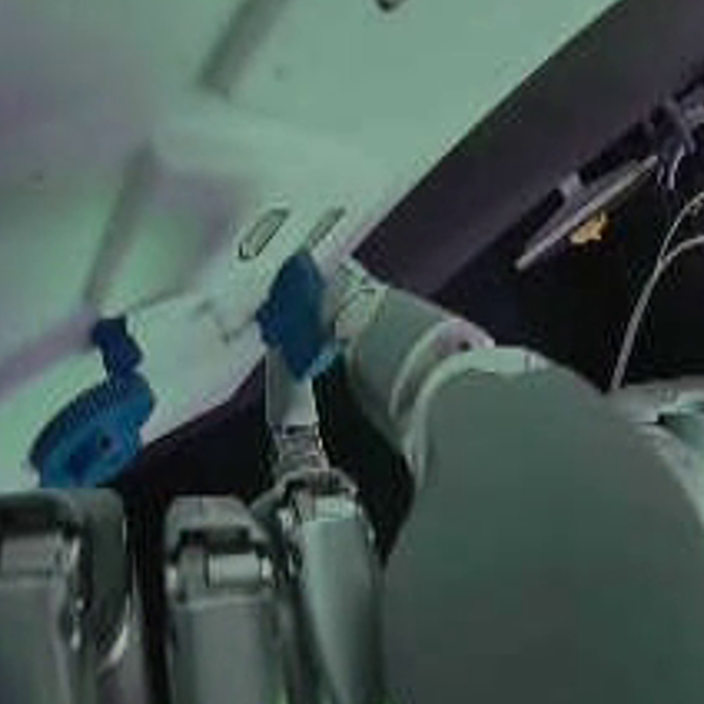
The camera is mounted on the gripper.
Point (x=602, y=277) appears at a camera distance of 216 cm.
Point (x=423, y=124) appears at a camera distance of 17 cm.
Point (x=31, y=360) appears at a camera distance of 12 cm.
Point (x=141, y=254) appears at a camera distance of 12 cm.
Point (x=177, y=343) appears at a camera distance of 20 cm.
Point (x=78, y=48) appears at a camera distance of 7 cm.
